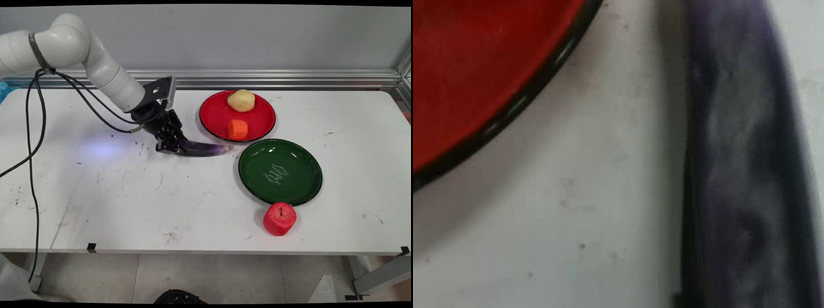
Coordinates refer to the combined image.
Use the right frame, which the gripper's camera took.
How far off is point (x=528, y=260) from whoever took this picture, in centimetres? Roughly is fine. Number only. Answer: 24
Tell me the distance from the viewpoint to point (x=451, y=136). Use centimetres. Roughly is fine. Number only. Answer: 22
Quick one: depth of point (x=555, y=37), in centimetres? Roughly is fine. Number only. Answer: 23
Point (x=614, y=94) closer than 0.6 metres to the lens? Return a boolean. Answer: True
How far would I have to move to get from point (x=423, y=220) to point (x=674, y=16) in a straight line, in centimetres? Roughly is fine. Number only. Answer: 11
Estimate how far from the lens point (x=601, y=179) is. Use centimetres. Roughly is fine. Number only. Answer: 25
